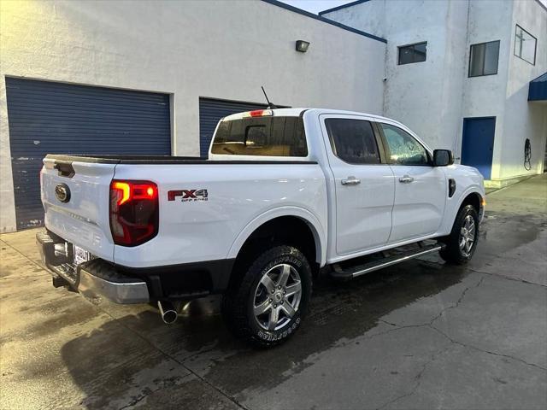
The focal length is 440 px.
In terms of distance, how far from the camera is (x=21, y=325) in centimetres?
401

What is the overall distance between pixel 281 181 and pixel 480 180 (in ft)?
12.8

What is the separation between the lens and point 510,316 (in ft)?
14.1

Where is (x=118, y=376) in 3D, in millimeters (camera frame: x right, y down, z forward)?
(-1122, 1240, 3164)

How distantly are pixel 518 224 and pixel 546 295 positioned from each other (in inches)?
194

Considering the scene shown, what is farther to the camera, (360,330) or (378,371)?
(360,330)

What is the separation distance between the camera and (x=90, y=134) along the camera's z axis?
28.3 ft

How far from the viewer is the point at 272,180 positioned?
11.0ft

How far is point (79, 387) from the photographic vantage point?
3027 mm

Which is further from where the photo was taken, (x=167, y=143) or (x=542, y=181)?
(x=542, y=181)

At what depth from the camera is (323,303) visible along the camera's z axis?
15.0ft

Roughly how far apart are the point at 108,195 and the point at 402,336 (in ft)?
8.83

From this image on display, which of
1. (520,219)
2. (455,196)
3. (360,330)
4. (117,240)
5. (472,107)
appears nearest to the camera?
(117,240)

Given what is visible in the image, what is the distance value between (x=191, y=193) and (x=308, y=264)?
131 centimetres

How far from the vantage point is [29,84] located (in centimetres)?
783

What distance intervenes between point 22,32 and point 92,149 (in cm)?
233

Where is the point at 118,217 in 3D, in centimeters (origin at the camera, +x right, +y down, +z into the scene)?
(-97, 8, 274)

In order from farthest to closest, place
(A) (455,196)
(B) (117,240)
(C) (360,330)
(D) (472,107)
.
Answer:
(D) (472,107), (A) (455,196), (C) (360,330), (B) (117,240)

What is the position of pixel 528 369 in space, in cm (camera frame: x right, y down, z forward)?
(192, 124, 330)

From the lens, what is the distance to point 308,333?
386cm

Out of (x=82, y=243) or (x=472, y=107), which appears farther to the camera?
(x=472, y=107)

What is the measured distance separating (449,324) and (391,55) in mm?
14454

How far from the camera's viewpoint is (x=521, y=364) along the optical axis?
3.38 meters
